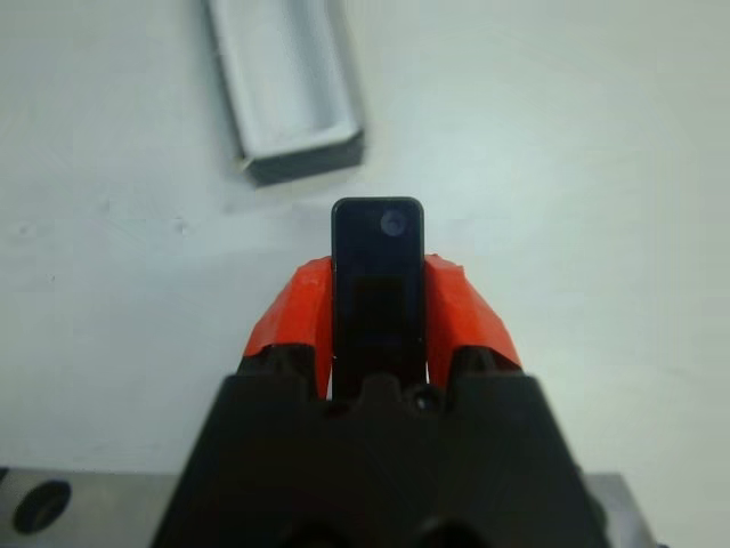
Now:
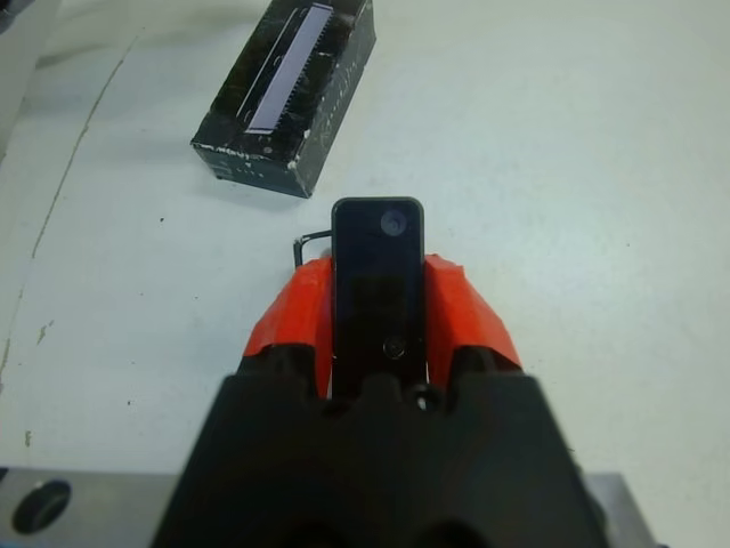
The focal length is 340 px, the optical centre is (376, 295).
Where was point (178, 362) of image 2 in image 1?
[69, 78]
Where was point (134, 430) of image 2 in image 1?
[32, 147]
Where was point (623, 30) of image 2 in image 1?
out of view
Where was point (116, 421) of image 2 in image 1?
[11, 142]
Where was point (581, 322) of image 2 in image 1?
[464, 30]
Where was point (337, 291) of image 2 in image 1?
moved
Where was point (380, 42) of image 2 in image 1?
out of view
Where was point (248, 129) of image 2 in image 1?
out of view
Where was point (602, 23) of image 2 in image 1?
out of view
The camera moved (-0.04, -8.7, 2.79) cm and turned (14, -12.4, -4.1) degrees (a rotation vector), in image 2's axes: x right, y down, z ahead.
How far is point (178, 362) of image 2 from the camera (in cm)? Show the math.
Match in image 1: (69, 78)
Lens distortion: too large to triangulate
Depth ≈ 14.8 cm
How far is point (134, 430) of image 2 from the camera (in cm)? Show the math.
Match in image 1: (32, 147)
Lens distortion: too large to triangulate
Depth ≈ 14.1 cm
